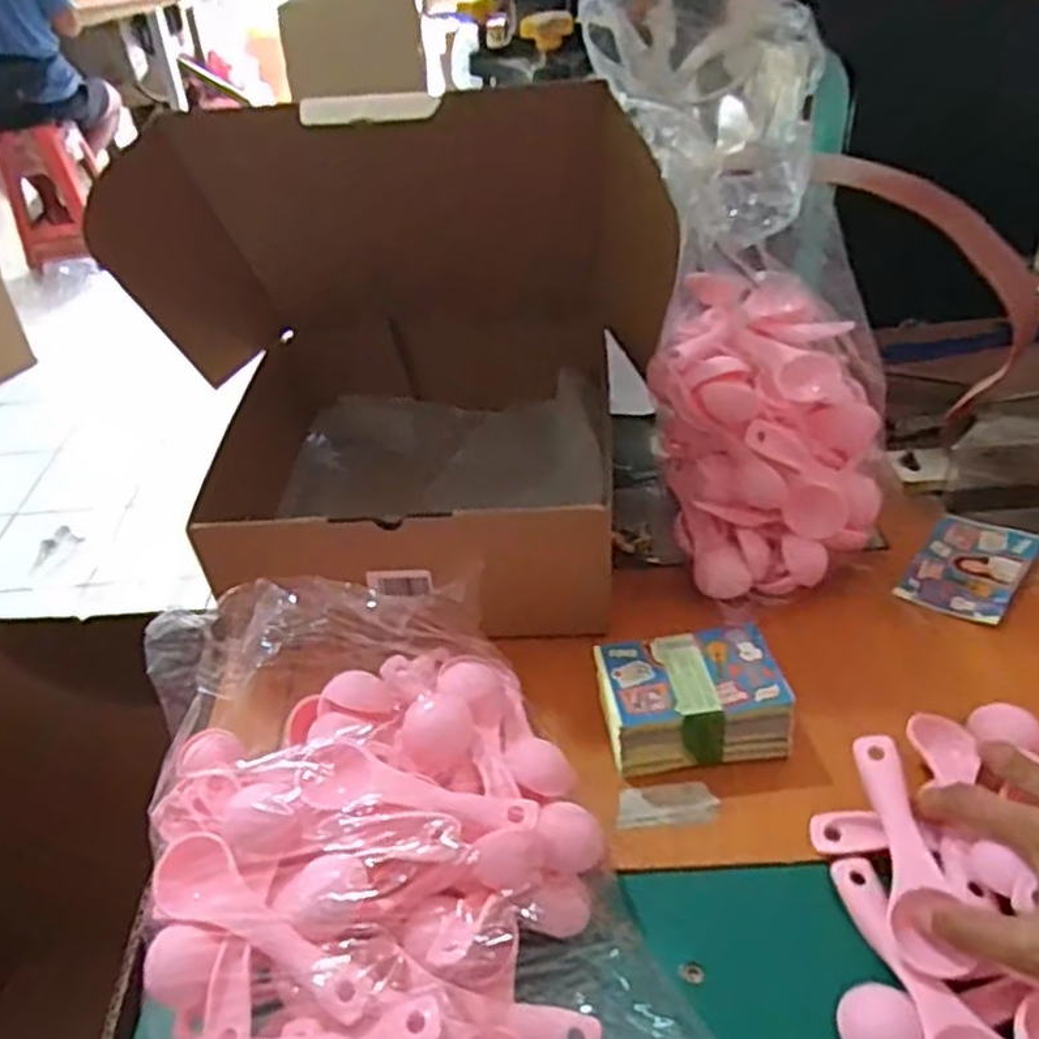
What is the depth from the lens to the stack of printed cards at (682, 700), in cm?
49.0
